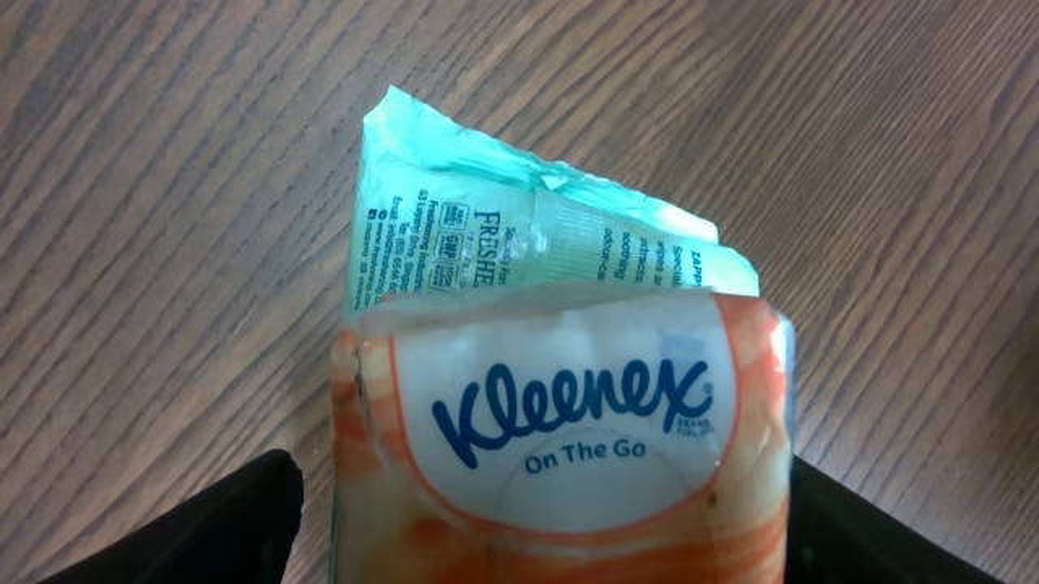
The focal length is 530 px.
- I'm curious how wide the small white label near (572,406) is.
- 2.4 centimetres or so.
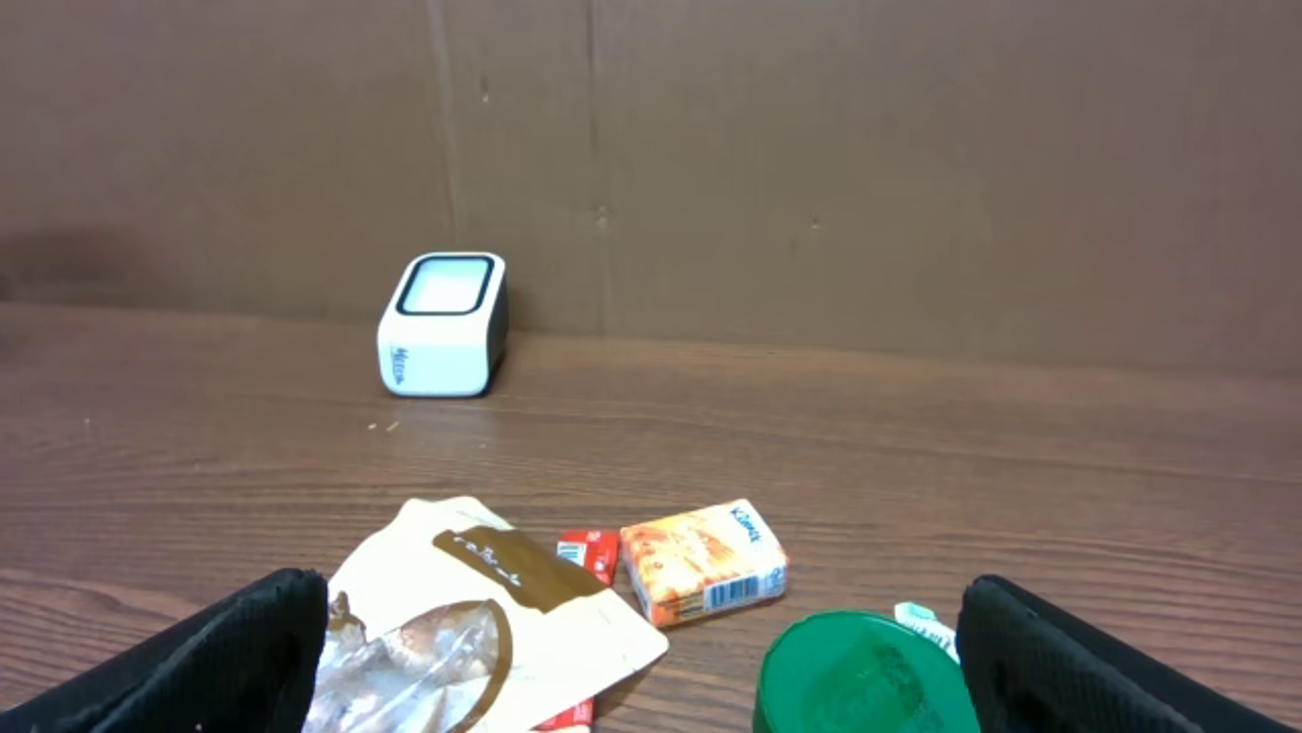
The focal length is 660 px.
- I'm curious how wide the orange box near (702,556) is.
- 5.4 centimetres or so.
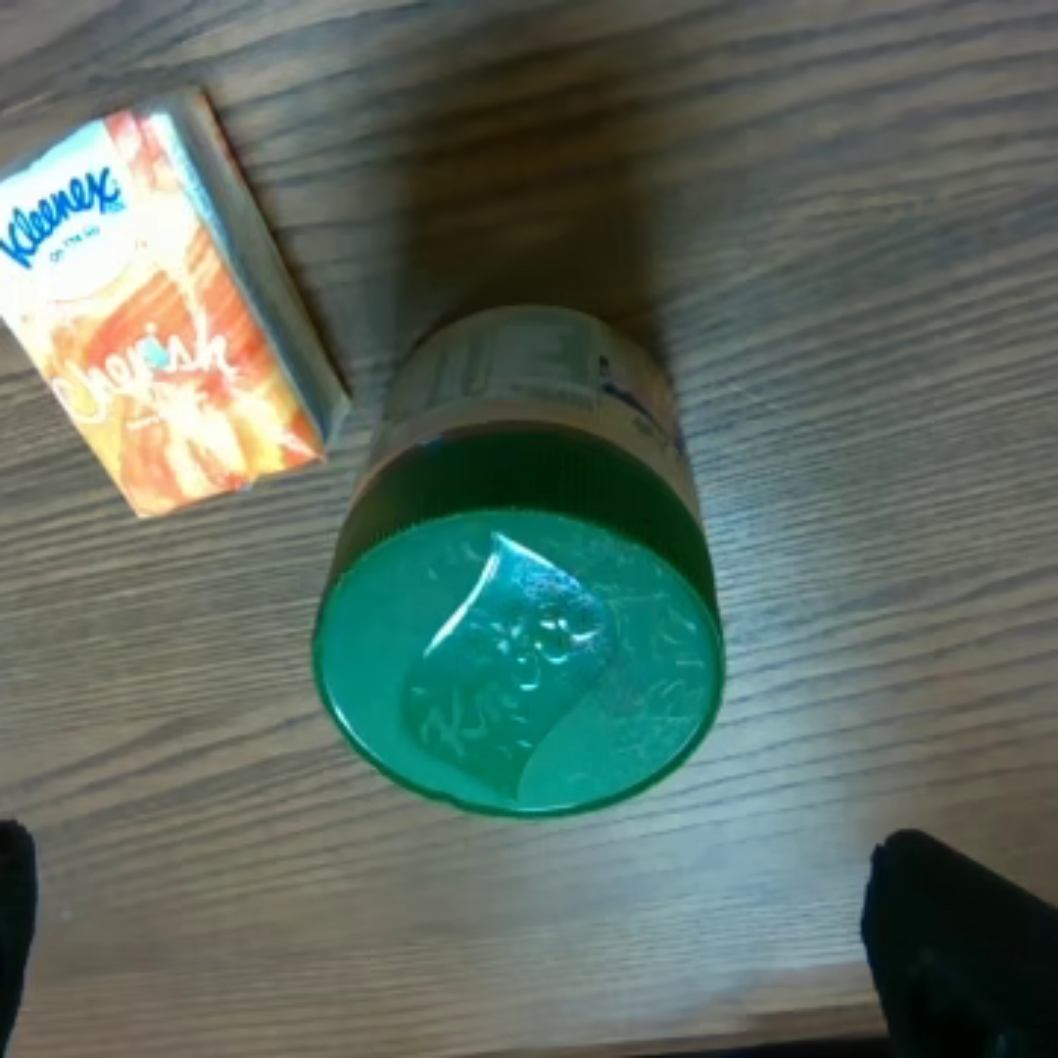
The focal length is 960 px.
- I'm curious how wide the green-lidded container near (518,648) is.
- 5.7 centimetres or so.
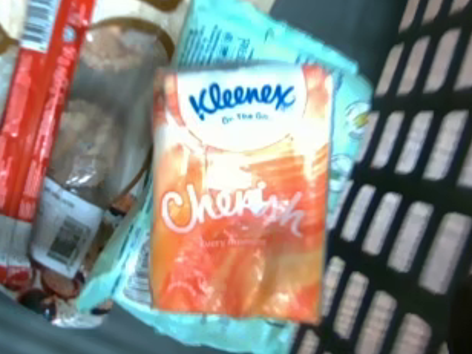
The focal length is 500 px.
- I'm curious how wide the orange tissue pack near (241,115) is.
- 4.8 centimetres or so.
